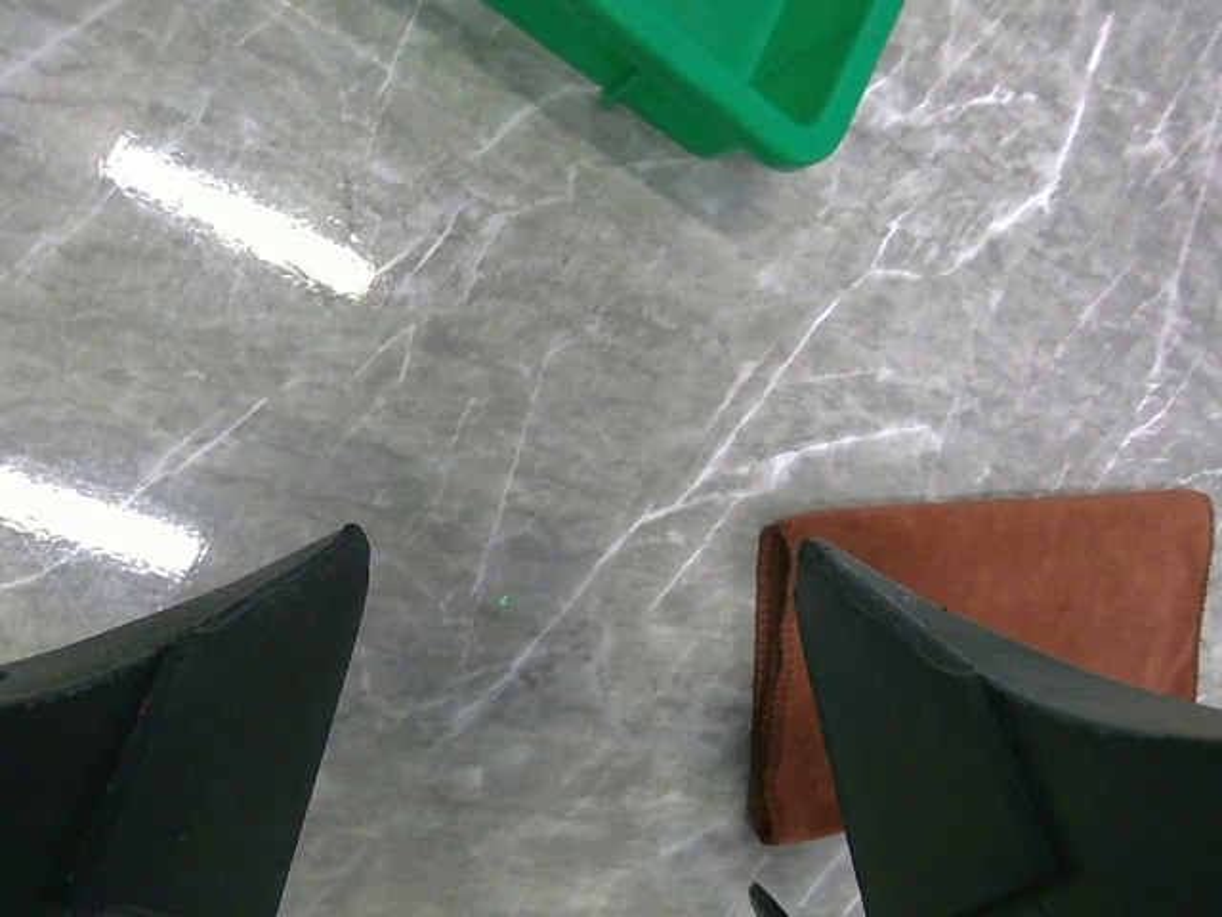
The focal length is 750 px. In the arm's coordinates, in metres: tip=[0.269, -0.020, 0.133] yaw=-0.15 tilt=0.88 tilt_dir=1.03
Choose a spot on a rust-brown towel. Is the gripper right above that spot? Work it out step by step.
Rust-brown towel: at (1093, 581)
Where the gripper would land: (447, 483)
Gap right in the picture ≈ 0.337 m
Gap up in the picture ≈ -0.065 m
Picture right, in the arm's axes = (cos(yaw), sin(yaw)) = (cos(-0.15), sin(-0.15)) = (0.989, -0.149)
Picture up, in the arm's axes = (-sin(yaw), cos(yaw)) = (0.149, 0.989)
Move = gap right · picture right + gap up · picture up = 0.337 · (0.989, -0.149) + (-0.065) · (0.149, 0.989) = (0.324, -0.114) m
New position = tip + move = (0.269, -0.020) + (0.324, -0.114) = (0.593, -0.134) m
Length of the move = √(0.324² + (-0.114)²) = 0.343 m
Lined up (within 0.02 m)? 0.343 ≥ 0.02, so no
